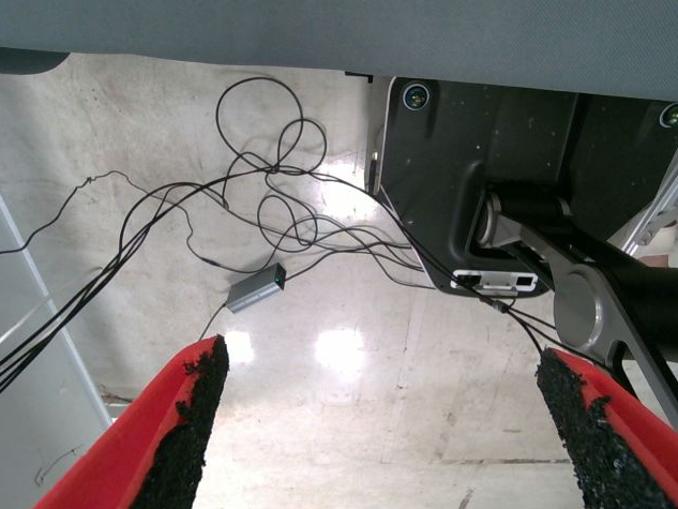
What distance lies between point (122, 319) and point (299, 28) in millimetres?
1632

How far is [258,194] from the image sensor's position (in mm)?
1244

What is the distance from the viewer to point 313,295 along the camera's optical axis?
1495mm

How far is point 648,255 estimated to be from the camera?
4.192 ft

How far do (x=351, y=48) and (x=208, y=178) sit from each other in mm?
1090

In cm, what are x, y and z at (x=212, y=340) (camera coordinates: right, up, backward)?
(-2.8, -1.9, -9.1)

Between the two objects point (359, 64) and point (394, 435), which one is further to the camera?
point (394, 435)

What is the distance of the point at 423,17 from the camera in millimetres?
187

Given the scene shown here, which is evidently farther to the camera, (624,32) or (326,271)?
(326,271)

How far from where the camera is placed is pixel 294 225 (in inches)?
51.70

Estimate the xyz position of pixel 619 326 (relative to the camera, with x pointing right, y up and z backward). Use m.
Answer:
(0.315, -0.081, -0.458)

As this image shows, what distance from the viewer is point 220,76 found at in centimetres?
104.6

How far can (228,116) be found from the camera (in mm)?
1103

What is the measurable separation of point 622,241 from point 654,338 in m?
0.892

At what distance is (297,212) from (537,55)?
111.2 cm

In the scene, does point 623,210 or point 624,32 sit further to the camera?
point 623,210

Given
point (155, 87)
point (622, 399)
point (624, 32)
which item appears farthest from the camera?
point (155, 87)

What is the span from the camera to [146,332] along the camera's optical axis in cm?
161.2

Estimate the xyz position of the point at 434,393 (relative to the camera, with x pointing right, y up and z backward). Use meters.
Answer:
(0.429, -0.627, -1.859)

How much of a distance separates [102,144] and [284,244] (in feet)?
1.920

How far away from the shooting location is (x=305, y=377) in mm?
1785

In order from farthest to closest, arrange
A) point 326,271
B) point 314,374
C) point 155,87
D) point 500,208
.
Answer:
point 314,374 → point 326,271 → point 155,87 → point 500,208

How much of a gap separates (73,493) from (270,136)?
1141 millimetres
